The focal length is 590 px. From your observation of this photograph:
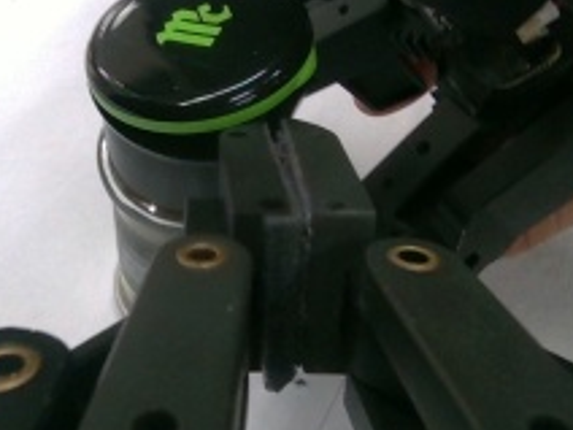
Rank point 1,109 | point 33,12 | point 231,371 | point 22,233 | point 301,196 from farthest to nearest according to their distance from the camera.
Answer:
point 33,12 → point 1,109 → point 22,233 → point 301,196 → point 231,371

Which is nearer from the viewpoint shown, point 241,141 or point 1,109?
point 241,141

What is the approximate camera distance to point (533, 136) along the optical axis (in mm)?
108

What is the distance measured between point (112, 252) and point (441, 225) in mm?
122

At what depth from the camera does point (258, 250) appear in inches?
3.30

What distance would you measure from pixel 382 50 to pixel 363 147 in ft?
0.311

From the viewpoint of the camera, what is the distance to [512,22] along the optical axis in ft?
0.326

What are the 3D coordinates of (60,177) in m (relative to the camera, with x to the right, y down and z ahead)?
(-0.083, -0.014, 0.209)

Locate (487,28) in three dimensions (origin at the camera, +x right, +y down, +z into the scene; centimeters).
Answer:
(3.2, -3.0, 9.8)

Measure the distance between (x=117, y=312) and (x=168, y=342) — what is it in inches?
5.21

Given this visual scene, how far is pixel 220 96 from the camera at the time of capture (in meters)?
0.093

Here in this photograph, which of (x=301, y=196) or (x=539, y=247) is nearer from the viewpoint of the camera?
(x=301, y=196)

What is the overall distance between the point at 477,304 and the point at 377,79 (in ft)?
0.343

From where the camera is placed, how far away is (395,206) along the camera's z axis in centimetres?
12.1

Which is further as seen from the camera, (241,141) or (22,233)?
(22,233)

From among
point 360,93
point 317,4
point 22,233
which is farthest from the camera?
point 22,233

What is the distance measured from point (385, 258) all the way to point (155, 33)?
0.059 metres

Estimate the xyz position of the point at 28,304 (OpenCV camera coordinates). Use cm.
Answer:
(-8.4, 2.9, 18.3)

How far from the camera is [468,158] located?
0.120 metres

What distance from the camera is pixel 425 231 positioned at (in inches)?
4.71

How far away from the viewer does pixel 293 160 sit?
94 millimetres

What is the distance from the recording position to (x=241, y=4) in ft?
0.363

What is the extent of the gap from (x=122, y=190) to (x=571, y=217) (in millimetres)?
102
